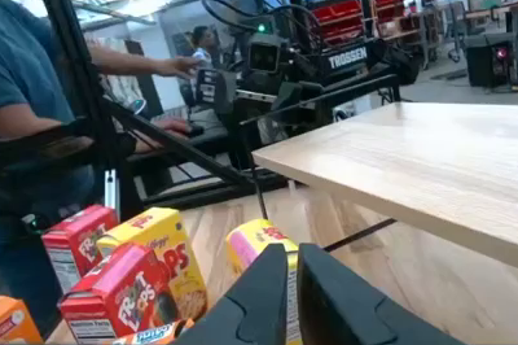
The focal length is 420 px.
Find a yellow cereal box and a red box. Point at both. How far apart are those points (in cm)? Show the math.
Yellow cereal box: pixel (153, 228), depth ≈ 39.9 cm
Red box: pixel (119, 304), depth ≈ 30.2 cm
Offset across the image ≈ 4.6 cm
Depth offset = 39.9 - 30.2 = 9.7 cm
Total distance = sqrt(offset across the image^2 + depth offset^2) = sqrt(4.6^2 + 9.7^2) = 10.7 cm
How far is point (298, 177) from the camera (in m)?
0.354
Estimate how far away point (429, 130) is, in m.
0.378
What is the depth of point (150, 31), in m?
3.632
